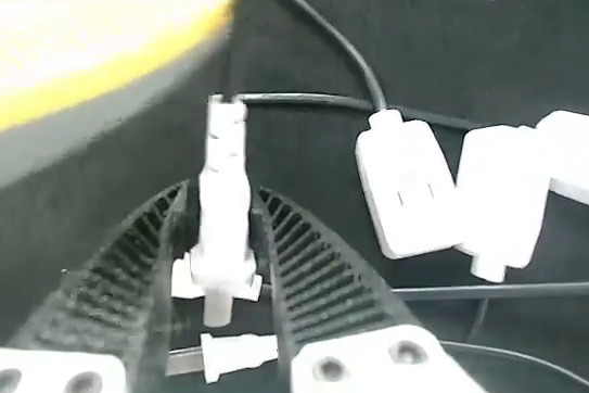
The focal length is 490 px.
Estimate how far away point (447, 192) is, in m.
0.182
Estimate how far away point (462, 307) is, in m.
0.193
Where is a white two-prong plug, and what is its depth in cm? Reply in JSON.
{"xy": [219, 238], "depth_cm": 12.0}
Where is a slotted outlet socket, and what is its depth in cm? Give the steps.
Pixel: (407, 188)
Edges: (387, 109), (425, 252)
Size in the image = √((425 - 387)² + (252 - 109)²) = 148 px
Actual size ≈ 5.7 cm
Depth = focal length × actual size / size in the image = 490 × 5.7 / 148 = 18.9 cm
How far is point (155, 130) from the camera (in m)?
0.217
